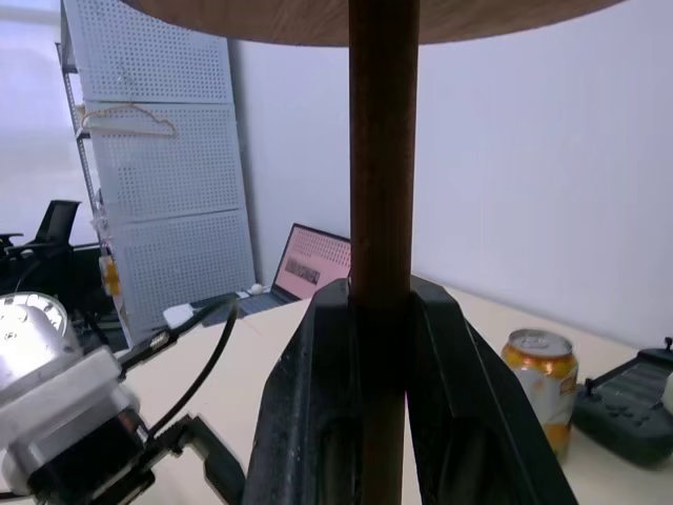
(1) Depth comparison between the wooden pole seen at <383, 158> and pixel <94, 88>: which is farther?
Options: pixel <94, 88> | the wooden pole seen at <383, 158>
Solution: pixel <94, 88>
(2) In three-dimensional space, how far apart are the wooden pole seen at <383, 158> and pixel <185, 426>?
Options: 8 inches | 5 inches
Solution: 8 inches
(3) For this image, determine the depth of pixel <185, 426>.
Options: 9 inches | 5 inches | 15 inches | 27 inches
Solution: 9 inches
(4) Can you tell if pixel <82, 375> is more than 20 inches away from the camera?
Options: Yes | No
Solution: No
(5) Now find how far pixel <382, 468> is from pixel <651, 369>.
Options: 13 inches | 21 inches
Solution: 21 inches
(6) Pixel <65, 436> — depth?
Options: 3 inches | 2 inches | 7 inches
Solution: 7 inches
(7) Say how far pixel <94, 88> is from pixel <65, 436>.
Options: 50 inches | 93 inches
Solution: 50 inches
